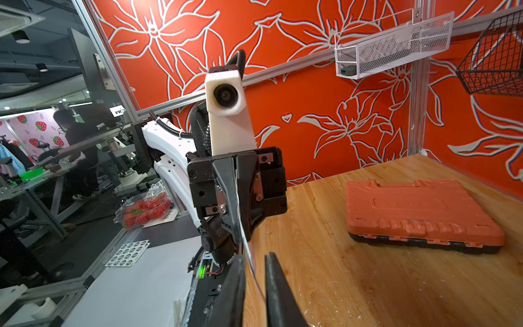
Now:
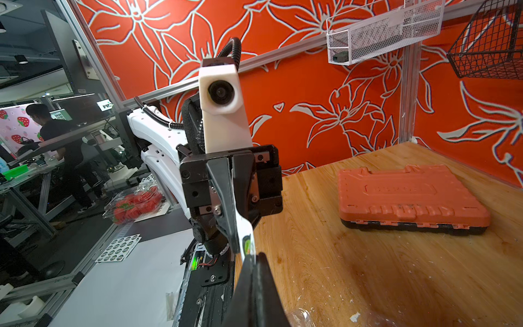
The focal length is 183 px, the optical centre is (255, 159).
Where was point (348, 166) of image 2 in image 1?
[356, 178]
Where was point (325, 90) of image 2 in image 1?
[333, 102]
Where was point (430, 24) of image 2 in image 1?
[439, 39]
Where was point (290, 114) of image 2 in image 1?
[298, 125]
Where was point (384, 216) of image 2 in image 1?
[393, 231]
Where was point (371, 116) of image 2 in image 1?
[379, 128]
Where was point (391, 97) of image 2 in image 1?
[400, 109]
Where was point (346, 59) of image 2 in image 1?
[354, 72]
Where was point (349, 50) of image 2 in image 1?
[357, 64]
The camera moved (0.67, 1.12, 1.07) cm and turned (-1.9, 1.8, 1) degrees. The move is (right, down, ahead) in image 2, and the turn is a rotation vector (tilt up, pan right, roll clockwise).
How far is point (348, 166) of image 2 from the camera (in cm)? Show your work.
Match in image 1: (356, 178)
Lens distortion: small
Corrected for the turn = (356, 178) rotated by (1.9, -1.8, -1) degrees = (349, 170)
Shift in y = 170 - 166 = 4 px, too small to triangulate
Depth ≈ 70.3 cm
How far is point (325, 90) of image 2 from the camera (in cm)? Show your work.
Match in image 1: (333, 102)
Lens distortion: small
Corrected for the turn = (333, 102) rotated by (1.9, -1.8, -1) degrees = (326, 95)
Shift in y = 95 - 90 = 5 px, too small to triangulate
Depth ≈ 70.0 cm
